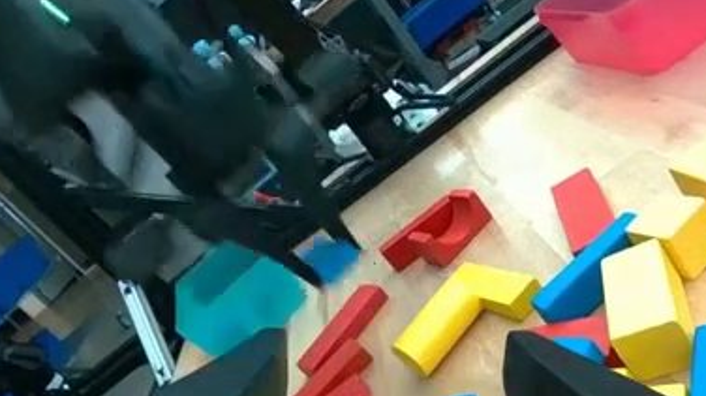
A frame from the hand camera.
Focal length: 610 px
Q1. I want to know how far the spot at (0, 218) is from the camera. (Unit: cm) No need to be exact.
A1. roughly 422 cm

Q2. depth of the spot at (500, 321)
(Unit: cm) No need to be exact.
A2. roughly 38 cm

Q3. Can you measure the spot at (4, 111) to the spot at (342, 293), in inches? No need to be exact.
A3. roughly 14 in

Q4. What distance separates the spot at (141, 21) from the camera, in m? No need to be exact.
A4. roughly 0.34 m

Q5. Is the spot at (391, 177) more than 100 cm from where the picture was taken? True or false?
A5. false

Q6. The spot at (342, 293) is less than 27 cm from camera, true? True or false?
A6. false

